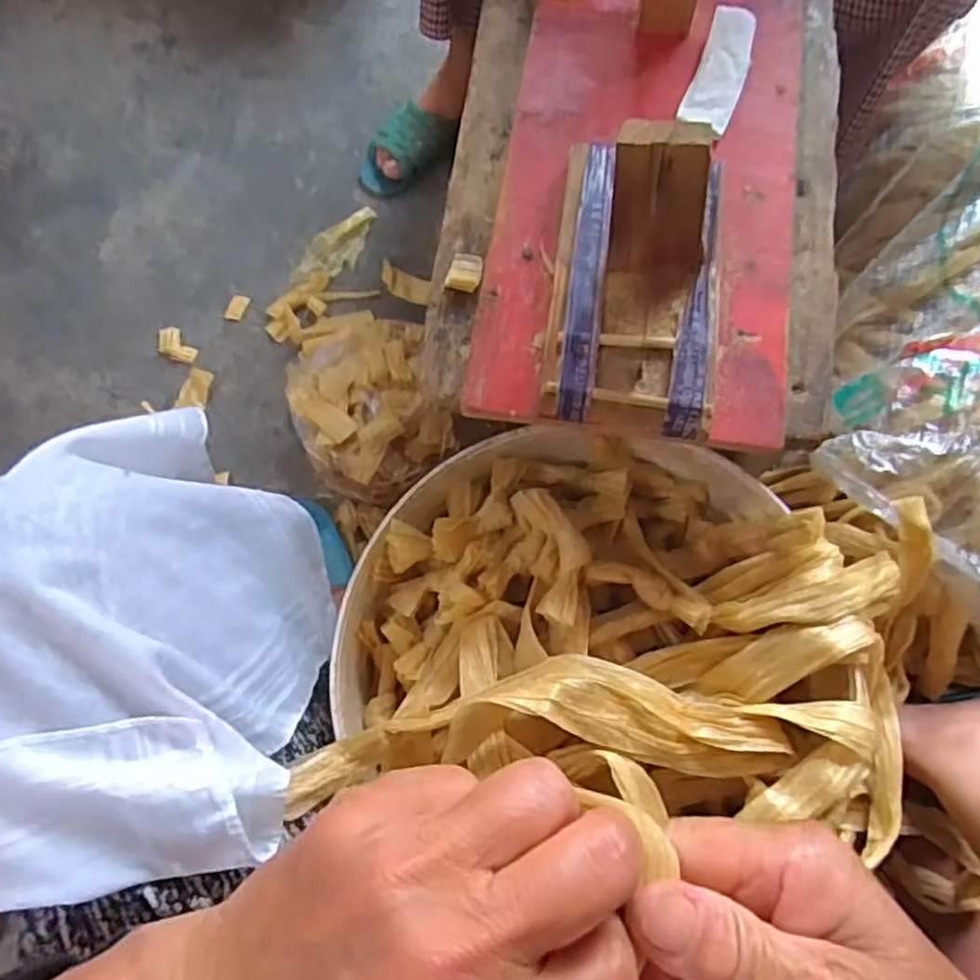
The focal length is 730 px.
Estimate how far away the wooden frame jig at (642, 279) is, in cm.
35.2
